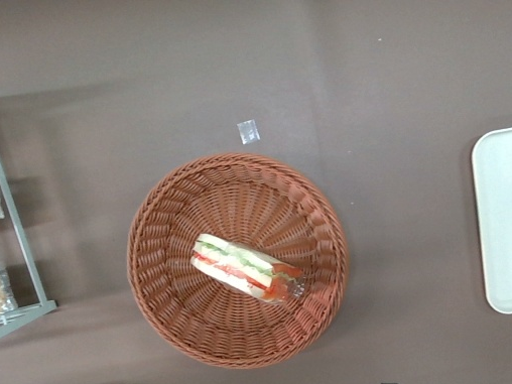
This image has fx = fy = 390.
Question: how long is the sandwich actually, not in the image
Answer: 16.5 centimeters.

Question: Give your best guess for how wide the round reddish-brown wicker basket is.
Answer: 29.5 centimeters.

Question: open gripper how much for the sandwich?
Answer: 5.3 centimeters.

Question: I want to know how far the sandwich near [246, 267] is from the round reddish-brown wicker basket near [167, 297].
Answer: 15.9 centimeters.

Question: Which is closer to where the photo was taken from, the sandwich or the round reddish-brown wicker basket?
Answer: The sandwich.

